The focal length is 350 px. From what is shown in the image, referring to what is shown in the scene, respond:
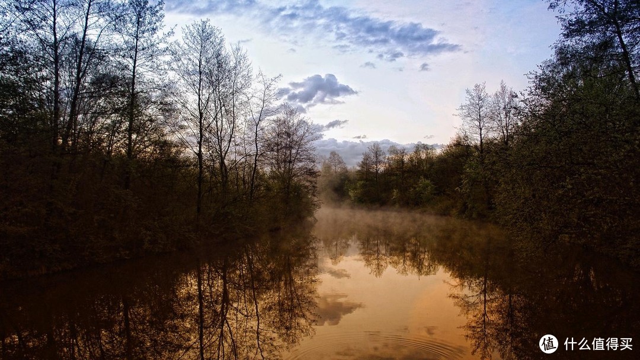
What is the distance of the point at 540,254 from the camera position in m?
10.7

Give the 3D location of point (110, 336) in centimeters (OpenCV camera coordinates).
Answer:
(-376, 281, 623)

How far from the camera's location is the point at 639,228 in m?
7.26

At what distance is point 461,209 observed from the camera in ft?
96.8

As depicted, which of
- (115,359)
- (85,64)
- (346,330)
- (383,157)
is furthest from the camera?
(383,157)

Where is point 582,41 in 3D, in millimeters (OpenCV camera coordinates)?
(7470, -3942, 9891)

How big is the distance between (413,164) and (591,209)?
122 feet

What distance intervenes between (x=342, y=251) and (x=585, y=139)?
35.3 ft

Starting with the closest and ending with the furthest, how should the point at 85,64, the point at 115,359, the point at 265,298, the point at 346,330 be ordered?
the point at 115,359, the point at 346,330, the point at 265,298, the point at 85,64

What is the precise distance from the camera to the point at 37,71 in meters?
10.4

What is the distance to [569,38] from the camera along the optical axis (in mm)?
9820

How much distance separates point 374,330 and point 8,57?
1157cm

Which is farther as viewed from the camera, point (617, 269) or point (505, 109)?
point (505, 109)

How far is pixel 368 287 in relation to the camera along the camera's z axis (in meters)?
9.52

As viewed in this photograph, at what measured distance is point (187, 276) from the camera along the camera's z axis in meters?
10.9

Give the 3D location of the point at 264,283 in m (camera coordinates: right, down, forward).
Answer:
(-1.61, 2.98, 10.01)

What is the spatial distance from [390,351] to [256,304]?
12.4 ft

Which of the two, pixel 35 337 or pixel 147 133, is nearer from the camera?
pixel 35 337

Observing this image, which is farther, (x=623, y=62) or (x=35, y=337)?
(x=623, y=62)

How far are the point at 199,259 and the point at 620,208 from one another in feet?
42.8

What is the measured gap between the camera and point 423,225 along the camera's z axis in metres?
26.4

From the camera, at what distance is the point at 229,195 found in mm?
18719

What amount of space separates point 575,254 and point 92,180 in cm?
1679
